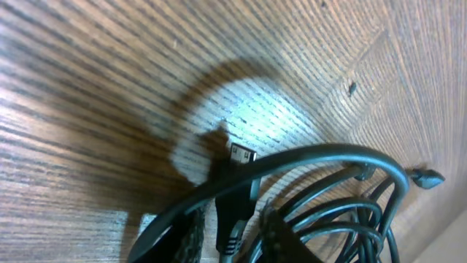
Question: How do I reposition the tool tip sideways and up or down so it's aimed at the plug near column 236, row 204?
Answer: right 0.002 m, up 0.013 m

